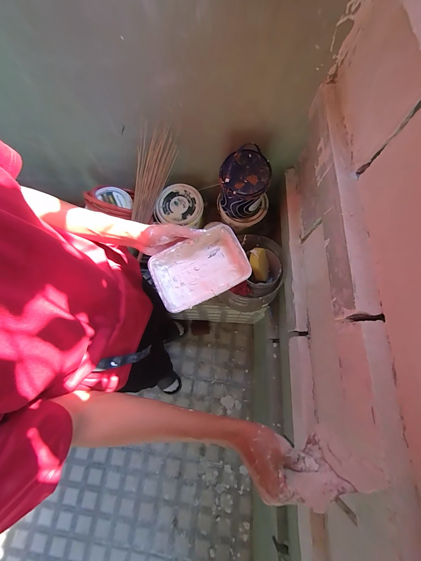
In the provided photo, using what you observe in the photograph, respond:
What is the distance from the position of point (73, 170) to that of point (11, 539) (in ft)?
5.730

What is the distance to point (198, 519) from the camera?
1120 millimetres

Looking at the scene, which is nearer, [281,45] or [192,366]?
[281,45]

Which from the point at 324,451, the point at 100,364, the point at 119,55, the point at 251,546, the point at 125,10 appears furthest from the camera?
the point at 251,546

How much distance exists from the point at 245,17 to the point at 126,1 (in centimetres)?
24.3

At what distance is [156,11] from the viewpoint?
0.441m

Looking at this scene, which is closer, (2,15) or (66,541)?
(2,15)

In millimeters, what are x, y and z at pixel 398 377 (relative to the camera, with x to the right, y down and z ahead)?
(276, 141, 346)

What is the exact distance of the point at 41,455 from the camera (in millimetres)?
253

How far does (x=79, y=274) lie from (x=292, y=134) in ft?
2.254

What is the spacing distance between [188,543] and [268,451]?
1.258 m

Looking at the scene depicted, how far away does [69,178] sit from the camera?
2.882 feet

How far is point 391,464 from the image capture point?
0.315 meters

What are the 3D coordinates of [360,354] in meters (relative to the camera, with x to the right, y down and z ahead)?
(0.239, 0.117, 0.374)

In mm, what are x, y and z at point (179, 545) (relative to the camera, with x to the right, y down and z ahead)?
(-148, 1234, 1094)

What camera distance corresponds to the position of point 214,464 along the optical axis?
119.7 centimetres

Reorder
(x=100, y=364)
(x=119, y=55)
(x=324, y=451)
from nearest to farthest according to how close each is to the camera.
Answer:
(x=324, y=451), (x=100, y=364), (x=119, y=55)

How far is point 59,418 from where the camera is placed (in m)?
0.294

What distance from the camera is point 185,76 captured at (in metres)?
0.555

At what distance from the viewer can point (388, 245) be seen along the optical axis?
1.303 ft

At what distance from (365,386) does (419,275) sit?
0.190 meters

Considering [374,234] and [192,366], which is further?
[192,366]

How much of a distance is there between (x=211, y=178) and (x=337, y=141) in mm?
491
